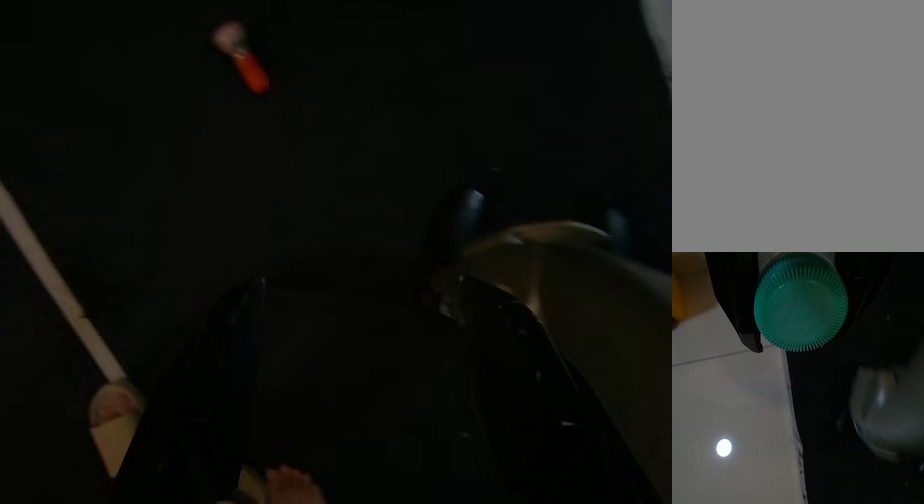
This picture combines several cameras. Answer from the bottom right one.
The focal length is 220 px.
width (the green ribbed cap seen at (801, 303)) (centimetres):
3.0
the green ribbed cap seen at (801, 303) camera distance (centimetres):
6.6
